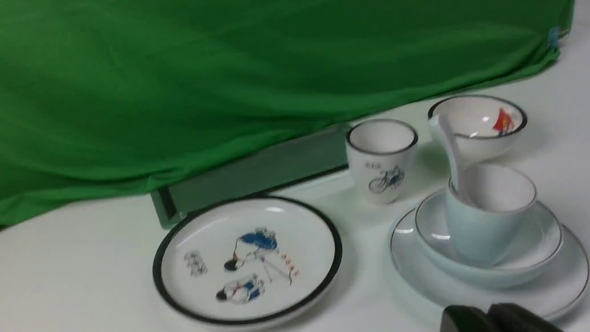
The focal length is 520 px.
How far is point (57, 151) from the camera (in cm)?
62.7
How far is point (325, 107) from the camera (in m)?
0.73
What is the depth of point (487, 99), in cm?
66.2
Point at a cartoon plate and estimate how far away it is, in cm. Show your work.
Position in the image: (249, 256)
Edge pixels: (155, 284), (341, 244)
Span in the image = √((341 − 155)² + (284 − 244)²) = 190 px
Physical span ≈ 18.4 cm
Distance from the camera = focal length × physical span ÷ span in the image = 520 × 18.4 ÷ 190 = 50.4 cm
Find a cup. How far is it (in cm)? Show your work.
Position in the image: (381, 141)
Edge pixels: (366, 199), (387, 119)
Span in the image = √((387 − 366)² + (199 − 119)²) = 83 px
Physical span ≈ 9.4 cm
Distance from the camera = focal length × physical span ÷ span in the image = 520 × 9.4 ÷ 83 = 58.9 cm
